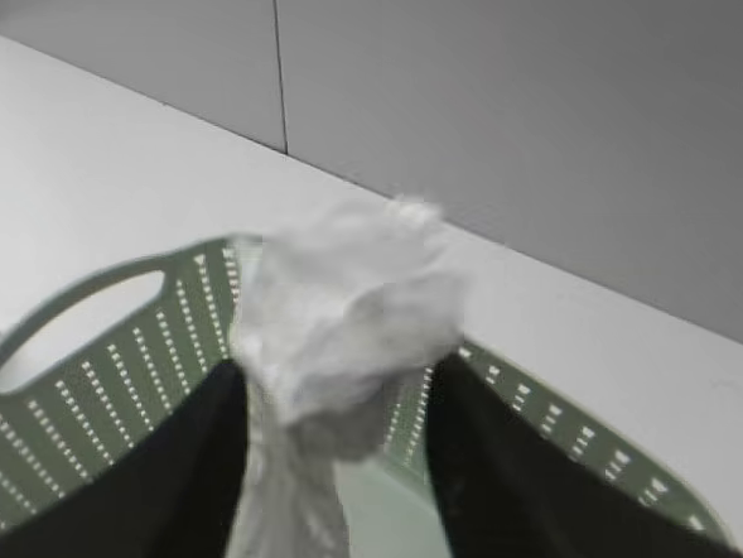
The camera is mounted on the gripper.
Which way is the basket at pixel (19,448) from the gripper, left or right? left
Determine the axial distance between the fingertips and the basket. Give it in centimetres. 7.5
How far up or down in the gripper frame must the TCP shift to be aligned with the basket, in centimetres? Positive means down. +6.9
